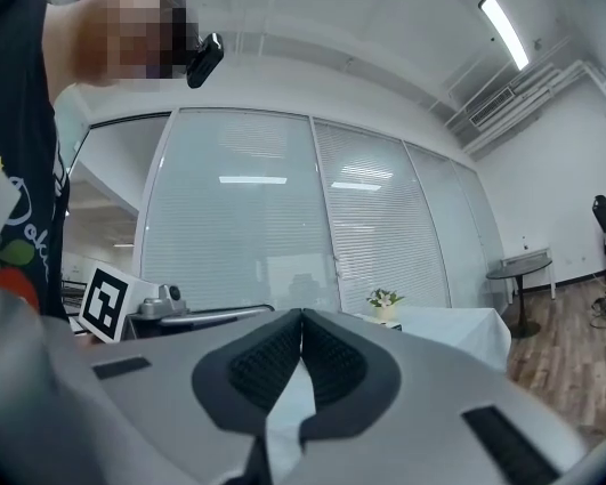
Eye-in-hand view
Operator: Measure how far the surface at (436, 290) and the surface at (159, 216) are from each other. Use a full sentence.
Robot: A straight line from the surface at (436, 290) to the surface at (159, 216) would be 205.8cm long.
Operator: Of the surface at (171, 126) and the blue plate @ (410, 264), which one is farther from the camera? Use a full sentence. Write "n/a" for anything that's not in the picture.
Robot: n/a
Operator: Which of the surface at (281, 171) and the surface at (287, 100) is at the greater distance from the camera? Use a full sentence.
Robot: For the surface at (281, 171) versus the surface at (287, 100), the deeper object is the surface at (287, 100).
Operator: Compute the depth of the table @ (441, 324) in camera coordinates. Use a full sentence. Write "n/a" for anything that's not in the picture.
Robot: The table @ (441, 324) lies at roughly 61.1cm from the camera.
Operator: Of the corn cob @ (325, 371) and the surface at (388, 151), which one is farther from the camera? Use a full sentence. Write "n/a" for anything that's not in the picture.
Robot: n/a
